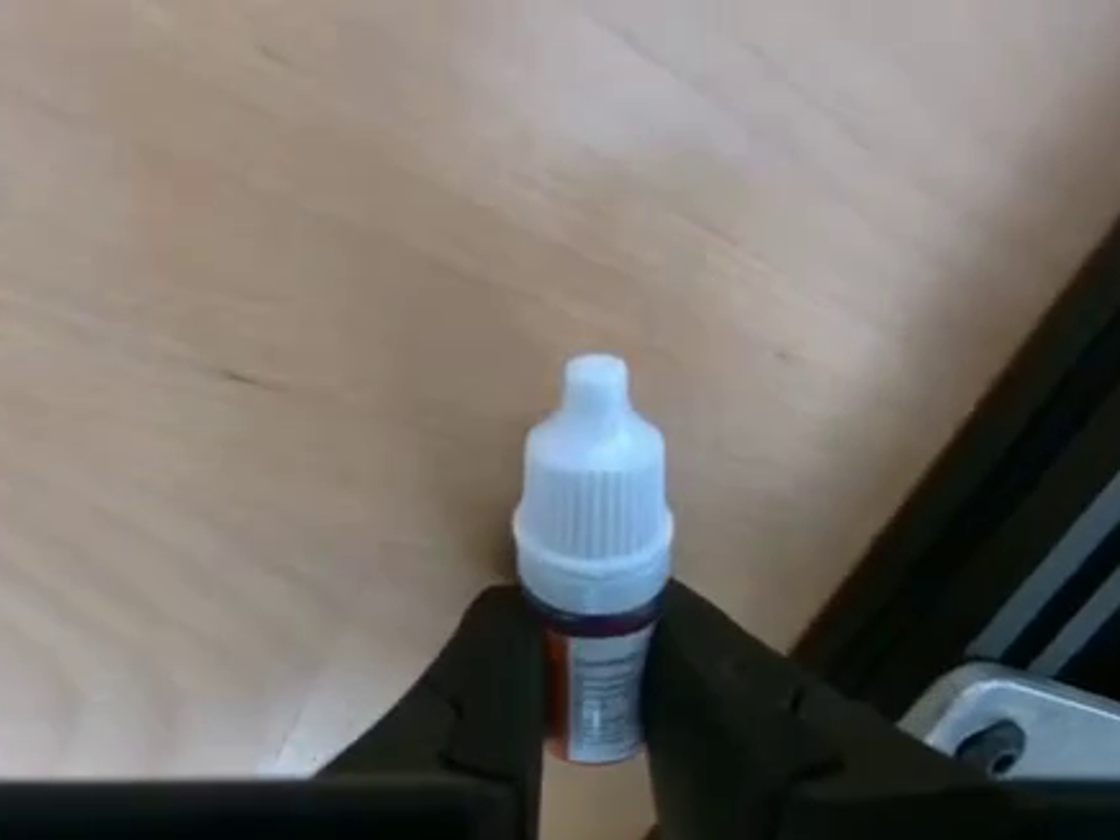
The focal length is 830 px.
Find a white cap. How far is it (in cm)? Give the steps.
Location: (594, 517)
Endpoints: (593, 355), (593, 612)
Size in pixels = 612 − 355 = 257 px
Actual size ≈ 2.8 cm
Depth = focal length × actual size / size in pixels = 830 × 2.8 / 257 = 9.0 cm
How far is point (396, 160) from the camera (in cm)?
7.5
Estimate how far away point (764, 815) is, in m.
0.063
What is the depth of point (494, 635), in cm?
8.4
